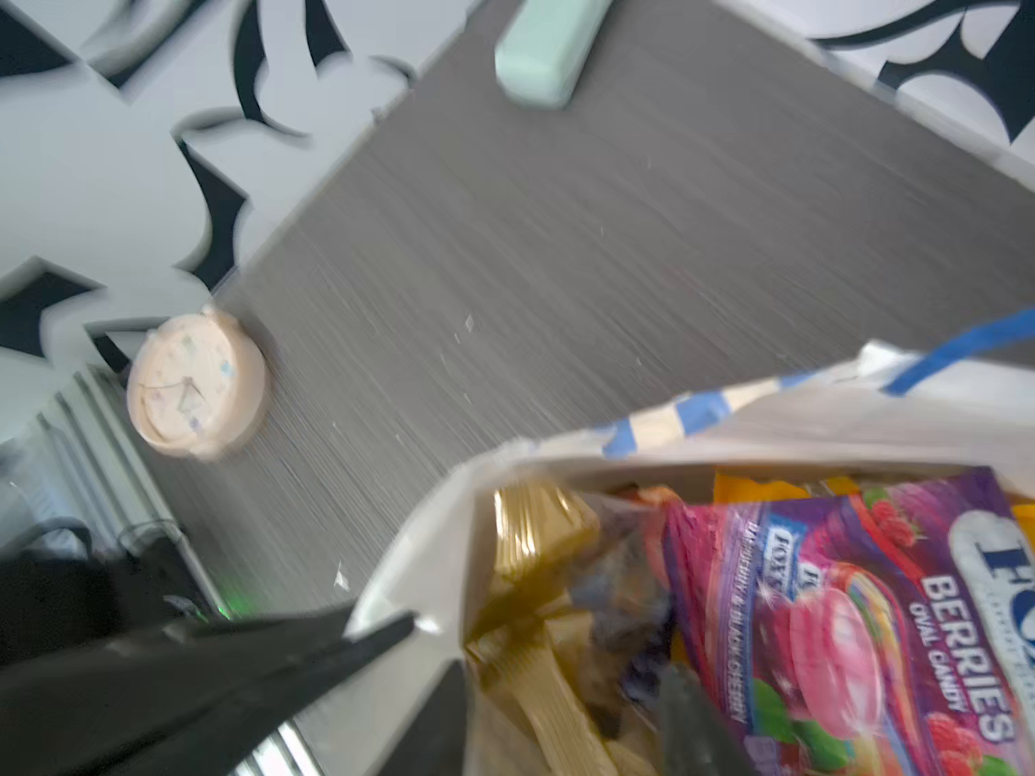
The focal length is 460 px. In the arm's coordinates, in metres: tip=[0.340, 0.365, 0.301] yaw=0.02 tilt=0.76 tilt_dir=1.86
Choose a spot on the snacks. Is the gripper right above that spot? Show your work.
Snacks: pixel (938, 647)
Going straight down, the gripper lands at: (628, 609)
Error right in the image ≈ 0.118 m
Error up in the image ≈ -0.009 m
Image right, in the arm's axes = (cos(yaw), sin(yaw)) = (cos(0.02), sin(0.02)) = (1.000, 0.020)
Image up, in the arm's axes = (-sin(yaw), cos(yaw)) = (-0.020, 1.000)
Move = error right * image right + error up * image up = 0.118 * (1.000, 0.020) + (-0.009) * (-0.020, 1.000) = (0.118, -0.007) m
Goal = tip + move = (0.340, 0.365) + (0.118, -0.007) = (0.458, 0.358) m
Length of the move = sqrt(0.118^2 + (-0.007)^2) = 0.118 m
Lined up (within 0.02 m)? 0.118 >= 0.02, so no
